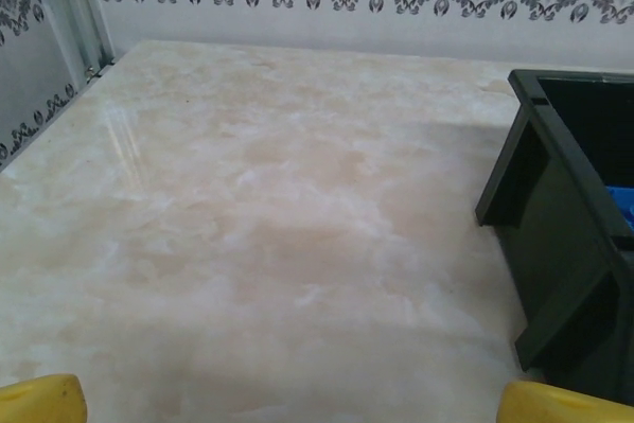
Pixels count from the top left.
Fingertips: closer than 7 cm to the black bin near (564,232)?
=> no
